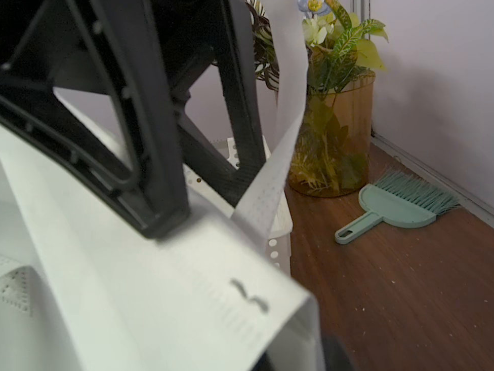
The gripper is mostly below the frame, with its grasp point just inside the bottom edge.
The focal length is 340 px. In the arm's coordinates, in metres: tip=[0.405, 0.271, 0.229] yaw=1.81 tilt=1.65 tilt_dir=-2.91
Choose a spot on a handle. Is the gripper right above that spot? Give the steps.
Handle: at (370, 219)
Going straight down, the gripper lands: below the image
Gap right in the image ≈ 0.120 m
Gap up in the image ≈ 0.368 m
Image right, in the arm's axes = (cos(yaw), sin(yaw)) = (cos(1.81), sin(1.81)) = (-0.237, 0.972)
Image up, in the arm's axes = (-sin(yaw), cos(yaw)) = (-0.972, -0.237)
Move = gap right × image right + gap up × image up = 0.120 × (-0.237, 0.972) + 0.368 × (-0.972, -0.237) = (-0.386, 0.029) m
Target = tip + move = (0.405, 0.271) + (-0.386, 0.029) = (0.019, 0.300) m
Length of the move = √((-0.386)² + 0.029²) = 0.387 m
Lined up (within 0.02 m)? 0.387 ≥ 0.02, so no
